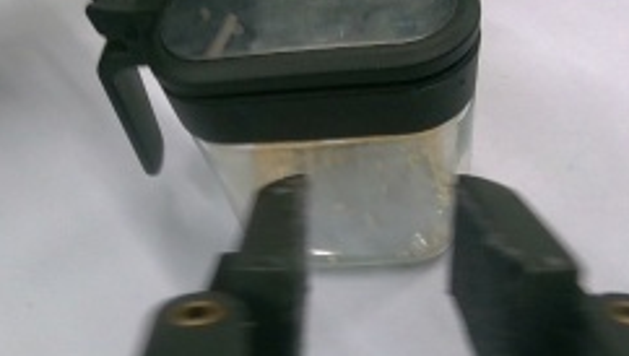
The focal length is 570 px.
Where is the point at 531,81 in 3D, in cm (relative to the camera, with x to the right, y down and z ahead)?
(8.5, -3.7, 21.8)

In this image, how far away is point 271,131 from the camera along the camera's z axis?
13.2cm

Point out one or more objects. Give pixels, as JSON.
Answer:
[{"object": "container", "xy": [333, 27]}]

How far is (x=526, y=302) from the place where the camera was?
7.3cm

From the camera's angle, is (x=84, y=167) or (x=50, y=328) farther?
(x=84, y=167)

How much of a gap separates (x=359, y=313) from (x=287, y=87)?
3.19 inches

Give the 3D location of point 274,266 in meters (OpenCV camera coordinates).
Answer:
(-0.005, 0.012, 0.074)

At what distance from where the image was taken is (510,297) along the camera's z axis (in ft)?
0.246

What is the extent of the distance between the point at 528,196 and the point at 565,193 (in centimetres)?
1.2

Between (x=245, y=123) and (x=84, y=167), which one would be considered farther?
(x=84, y=167)

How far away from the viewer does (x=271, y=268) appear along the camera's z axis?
0.241 feet

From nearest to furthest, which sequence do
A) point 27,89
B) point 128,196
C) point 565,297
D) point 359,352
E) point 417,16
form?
point 565,297, point 417,16, point 359,352, point 128,196, point 27,89

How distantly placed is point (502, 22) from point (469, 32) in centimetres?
13.7

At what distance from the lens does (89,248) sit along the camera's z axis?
0.674ft

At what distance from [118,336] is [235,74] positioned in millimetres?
105

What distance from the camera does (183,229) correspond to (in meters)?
0.203

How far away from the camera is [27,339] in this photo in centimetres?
18.7

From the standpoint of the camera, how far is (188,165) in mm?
221
